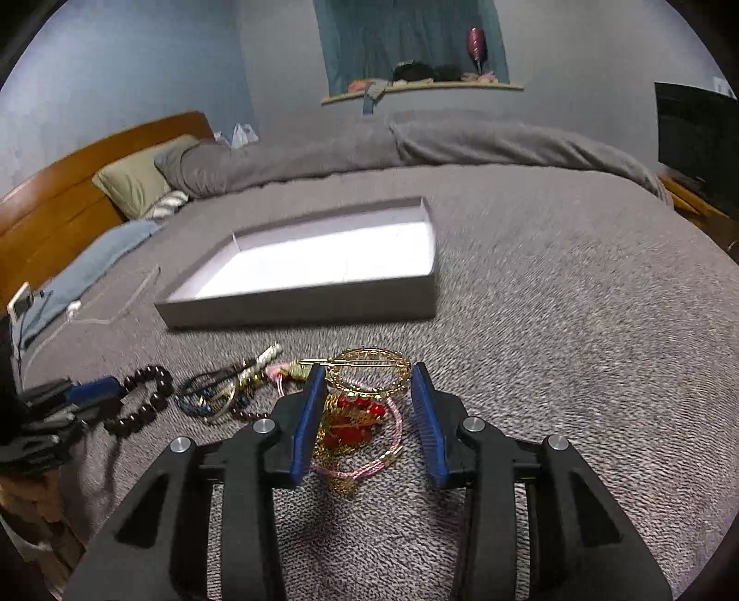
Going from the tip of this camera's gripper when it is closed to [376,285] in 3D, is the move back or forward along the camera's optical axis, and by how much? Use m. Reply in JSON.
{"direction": "forward", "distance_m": 0.065}

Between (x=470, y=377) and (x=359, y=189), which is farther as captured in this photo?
(x=359, y=189)

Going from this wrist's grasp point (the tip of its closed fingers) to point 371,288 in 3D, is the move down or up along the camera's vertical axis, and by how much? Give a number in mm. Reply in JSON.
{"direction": "up", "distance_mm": 47}

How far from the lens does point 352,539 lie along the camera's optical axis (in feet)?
0.324

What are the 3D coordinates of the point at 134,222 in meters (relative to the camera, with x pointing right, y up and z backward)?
(-0.840, 0.295, -0.746)

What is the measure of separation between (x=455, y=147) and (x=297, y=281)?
577 millimetres

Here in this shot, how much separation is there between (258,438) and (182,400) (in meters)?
0.153

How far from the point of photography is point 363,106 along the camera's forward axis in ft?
6.185

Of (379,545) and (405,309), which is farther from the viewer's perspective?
(405,309)

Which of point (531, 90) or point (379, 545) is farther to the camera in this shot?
point (531, 90)

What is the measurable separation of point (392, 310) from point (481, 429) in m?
0.135

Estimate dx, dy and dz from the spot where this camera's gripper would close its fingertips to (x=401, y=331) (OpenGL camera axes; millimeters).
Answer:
(24, 17, -70)

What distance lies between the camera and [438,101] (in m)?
1.758

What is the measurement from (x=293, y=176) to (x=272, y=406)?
803mm

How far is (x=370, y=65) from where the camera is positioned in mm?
1930

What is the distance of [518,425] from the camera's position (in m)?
0.121

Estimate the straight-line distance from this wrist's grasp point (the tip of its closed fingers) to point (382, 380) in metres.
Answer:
0.038

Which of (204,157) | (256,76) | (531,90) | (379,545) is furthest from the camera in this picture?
(256,76)

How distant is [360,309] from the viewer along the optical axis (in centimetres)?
20.8

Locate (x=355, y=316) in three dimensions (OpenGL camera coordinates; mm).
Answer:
(-8, -10, -212)

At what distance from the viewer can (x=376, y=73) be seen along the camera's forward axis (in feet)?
6.516

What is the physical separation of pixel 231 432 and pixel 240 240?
331 millimetres

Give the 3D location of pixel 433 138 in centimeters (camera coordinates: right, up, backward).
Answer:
(17.4, 42.6, -63.6)

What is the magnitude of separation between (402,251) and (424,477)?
0.226 meters

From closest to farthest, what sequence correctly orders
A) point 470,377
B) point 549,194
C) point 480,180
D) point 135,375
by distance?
point 470,377, point 135,375, point 549,194, point 480,180

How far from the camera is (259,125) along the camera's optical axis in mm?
2099

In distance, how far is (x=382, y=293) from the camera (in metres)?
0.197
